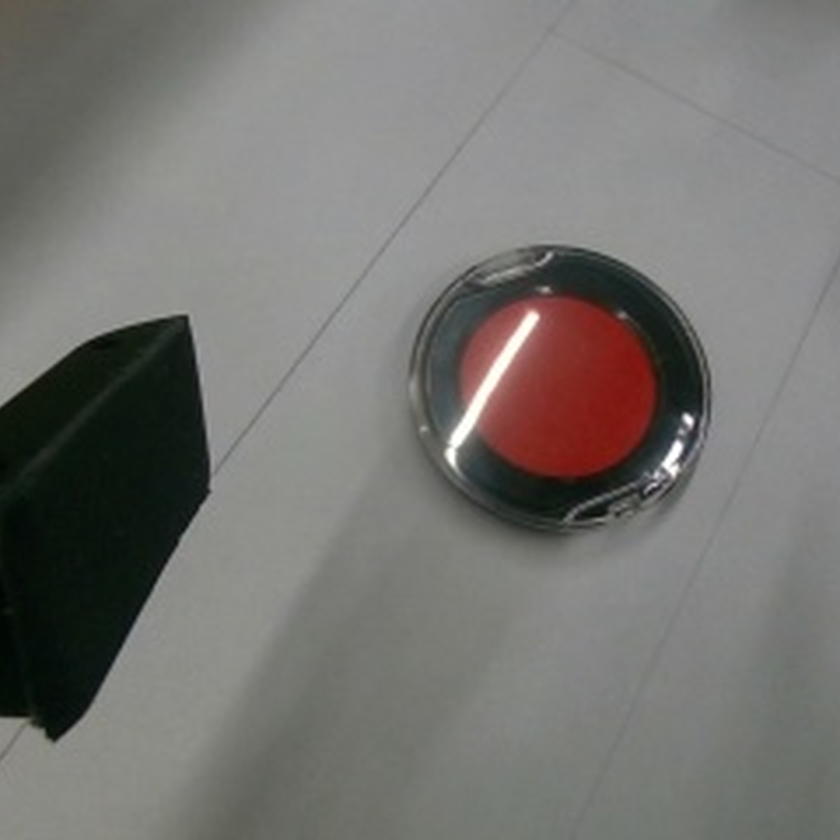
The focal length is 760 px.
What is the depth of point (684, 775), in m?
0.14
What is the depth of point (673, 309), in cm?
16.3
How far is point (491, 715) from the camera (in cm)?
14.0
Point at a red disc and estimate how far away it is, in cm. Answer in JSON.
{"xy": [554, 355], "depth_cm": 15.8}
